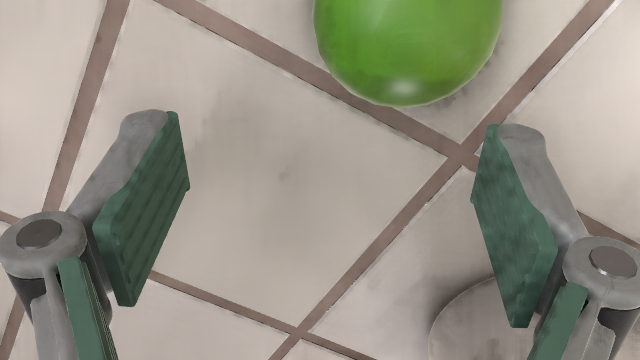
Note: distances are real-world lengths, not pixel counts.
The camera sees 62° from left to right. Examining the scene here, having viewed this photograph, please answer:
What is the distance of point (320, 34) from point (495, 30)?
0.145 feet

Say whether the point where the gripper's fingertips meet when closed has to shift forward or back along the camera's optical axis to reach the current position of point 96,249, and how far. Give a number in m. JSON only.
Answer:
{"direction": "back", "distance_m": 0.025}

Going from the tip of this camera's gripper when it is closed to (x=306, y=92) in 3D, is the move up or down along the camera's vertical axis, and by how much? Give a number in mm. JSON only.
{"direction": "up", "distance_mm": 24}

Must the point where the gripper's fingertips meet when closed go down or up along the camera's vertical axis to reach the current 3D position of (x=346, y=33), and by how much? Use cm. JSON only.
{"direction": "up", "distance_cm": 3.3}

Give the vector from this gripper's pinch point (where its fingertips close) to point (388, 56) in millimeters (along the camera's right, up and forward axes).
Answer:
(14, 27, -9)

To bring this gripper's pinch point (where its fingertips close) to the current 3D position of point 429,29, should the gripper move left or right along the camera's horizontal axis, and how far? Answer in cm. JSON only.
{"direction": "right", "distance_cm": 2.3}

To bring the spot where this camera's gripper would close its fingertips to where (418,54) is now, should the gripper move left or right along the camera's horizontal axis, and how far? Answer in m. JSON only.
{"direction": "right", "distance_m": 0.021}

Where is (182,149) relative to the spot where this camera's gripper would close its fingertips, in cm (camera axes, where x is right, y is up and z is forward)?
(-3.8, 0.6, 0.4)

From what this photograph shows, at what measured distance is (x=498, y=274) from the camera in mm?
120

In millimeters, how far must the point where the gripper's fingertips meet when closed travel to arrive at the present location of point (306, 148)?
40

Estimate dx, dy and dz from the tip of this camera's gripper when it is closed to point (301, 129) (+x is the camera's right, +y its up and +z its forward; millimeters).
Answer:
(-8, 14, 34)

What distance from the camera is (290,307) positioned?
22.4cm

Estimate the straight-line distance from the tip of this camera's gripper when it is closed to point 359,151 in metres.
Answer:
0.040

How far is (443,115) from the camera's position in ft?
0.538

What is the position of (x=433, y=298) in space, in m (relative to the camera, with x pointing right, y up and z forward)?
(0.046, -0.048, 0.215)

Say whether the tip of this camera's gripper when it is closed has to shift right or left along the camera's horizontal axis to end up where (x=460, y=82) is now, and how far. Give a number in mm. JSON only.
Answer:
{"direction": "right", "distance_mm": 34}

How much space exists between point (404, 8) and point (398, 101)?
0.085 feet

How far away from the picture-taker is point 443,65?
130 mm

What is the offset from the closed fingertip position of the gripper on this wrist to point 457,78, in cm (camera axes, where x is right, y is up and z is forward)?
(3.2, 2.3, -0.1)

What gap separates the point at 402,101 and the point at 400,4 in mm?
27
